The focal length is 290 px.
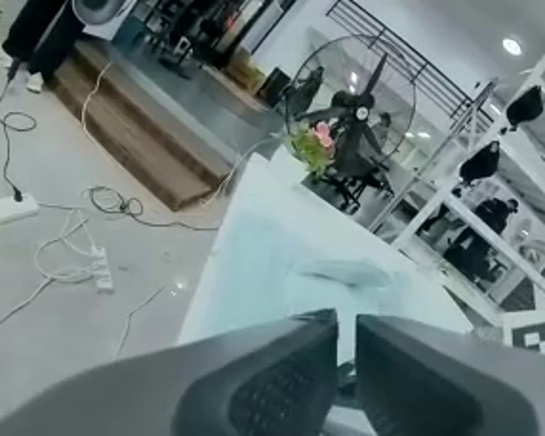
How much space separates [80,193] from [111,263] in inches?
16.10

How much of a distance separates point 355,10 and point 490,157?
22.414ft

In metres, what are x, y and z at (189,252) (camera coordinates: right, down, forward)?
(-0.411, 0.172, 1.464)

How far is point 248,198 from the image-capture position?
18.22 inches

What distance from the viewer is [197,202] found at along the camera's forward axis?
1.821m

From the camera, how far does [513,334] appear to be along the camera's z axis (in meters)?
0.138

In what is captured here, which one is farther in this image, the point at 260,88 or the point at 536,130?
the point at 260,88

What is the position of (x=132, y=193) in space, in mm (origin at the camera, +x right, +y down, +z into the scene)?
(-746, -117, 1523)

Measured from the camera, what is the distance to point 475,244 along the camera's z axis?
8.356ft

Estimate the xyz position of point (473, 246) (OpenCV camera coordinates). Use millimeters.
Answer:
(2071, 361, 2556)

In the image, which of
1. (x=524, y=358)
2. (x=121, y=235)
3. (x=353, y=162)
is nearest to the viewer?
(x=524, y=358)

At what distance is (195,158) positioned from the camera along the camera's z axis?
1891mm

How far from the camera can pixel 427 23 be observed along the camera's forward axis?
214.00 inches

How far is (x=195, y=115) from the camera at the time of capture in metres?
2.385

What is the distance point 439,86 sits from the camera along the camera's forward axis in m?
5.788

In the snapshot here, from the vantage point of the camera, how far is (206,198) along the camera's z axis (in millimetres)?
1924

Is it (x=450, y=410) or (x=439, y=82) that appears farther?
(x=439, y=82)

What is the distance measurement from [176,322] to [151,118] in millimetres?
1395

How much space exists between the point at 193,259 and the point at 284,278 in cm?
116.8

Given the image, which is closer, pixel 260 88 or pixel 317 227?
pixel 317 227

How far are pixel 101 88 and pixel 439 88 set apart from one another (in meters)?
6.950

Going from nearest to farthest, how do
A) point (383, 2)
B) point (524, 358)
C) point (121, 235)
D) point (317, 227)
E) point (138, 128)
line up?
1. point (524, 358)
2. point (317, 227)
3. point (121, 235)
4. point (138, 128)
5. point (383, 2)

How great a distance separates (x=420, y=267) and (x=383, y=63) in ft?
3.394
